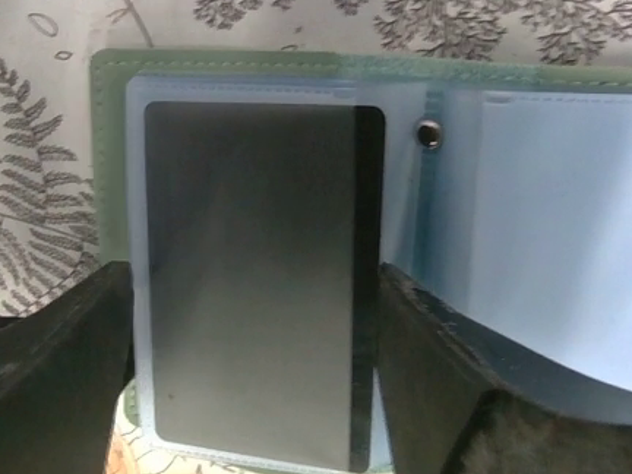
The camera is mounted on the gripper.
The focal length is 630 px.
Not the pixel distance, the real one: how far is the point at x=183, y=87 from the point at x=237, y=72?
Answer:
1.5 cm
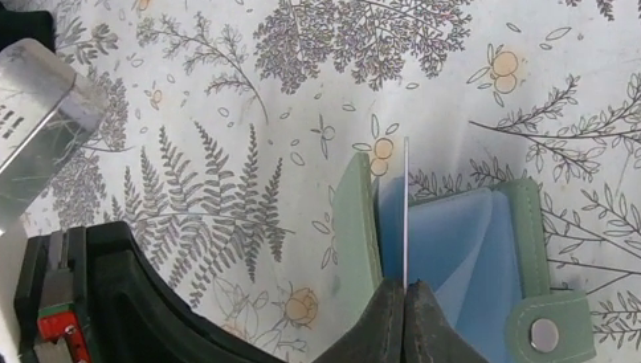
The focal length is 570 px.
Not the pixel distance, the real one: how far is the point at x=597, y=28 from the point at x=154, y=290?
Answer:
17.2 cm
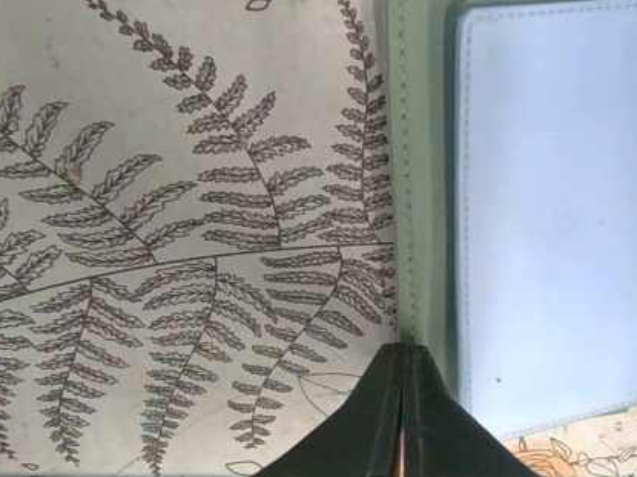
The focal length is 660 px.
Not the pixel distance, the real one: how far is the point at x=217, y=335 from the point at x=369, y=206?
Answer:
4.3 cm
